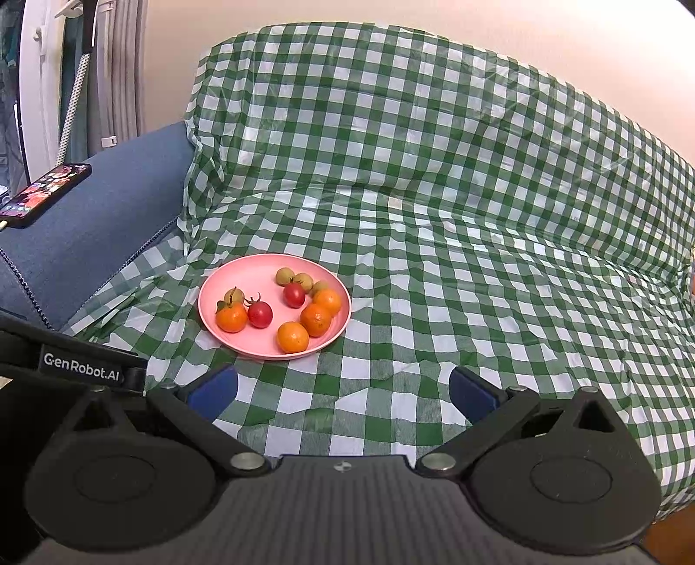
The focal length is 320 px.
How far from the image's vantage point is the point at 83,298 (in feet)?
1.034

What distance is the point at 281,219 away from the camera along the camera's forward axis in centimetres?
61.2

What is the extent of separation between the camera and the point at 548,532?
0.032m

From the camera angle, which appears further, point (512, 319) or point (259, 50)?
point (259, 50)

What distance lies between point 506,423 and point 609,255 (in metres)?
1.010

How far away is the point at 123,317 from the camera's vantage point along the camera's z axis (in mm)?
343

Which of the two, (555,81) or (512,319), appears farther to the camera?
(555,81)

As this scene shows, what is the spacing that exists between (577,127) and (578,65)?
25.3cm

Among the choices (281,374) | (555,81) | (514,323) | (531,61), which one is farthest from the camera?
(531,61)

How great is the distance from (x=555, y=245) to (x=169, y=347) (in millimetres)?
863

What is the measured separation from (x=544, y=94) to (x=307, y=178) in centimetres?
63.5

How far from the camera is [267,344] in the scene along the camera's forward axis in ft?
1.241

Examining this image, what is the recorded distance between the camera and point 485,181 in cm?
69.6

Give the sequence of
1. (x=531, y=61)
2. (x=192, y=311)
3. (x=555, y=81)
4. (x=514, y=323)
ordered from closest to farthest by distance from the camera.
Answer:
(x=192, y=311)
(x=514, y=323)
(x=555, y=81)
(x=531, y=61)

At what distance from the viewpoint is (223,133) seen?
24.41 inches

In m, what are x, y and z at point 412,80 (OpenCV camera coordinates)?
(0.156, -0.473, 0.610)

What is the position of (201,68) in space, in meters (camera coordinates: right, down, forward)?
(-0.343, -0.538, 0.595)

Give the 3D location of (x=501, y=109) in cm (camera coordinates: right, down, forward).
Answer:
(37.0, -42.4, 61.0)

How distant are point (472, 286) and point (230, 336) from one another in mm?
402

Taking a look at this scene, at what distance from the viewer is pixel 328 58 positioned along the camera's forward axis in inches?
23.81

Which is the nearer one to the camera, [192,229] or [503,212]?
[192,229]

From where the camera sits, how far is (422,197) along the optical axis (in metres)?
0.729

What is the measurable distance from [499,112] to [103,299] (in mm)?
847
